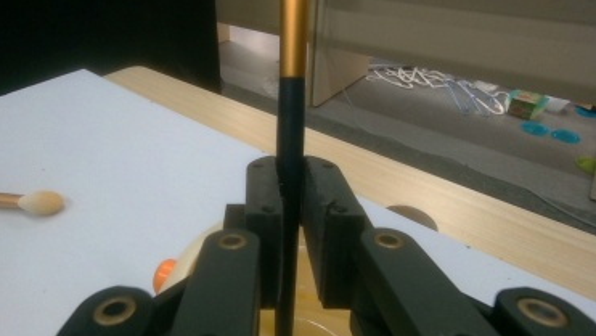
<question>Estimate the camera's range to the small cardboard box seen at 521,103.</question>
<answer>66.0 inches</answer>
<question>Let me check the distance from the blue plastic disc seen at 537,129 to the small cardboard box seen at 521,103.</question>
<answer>5.7 inches</answer>
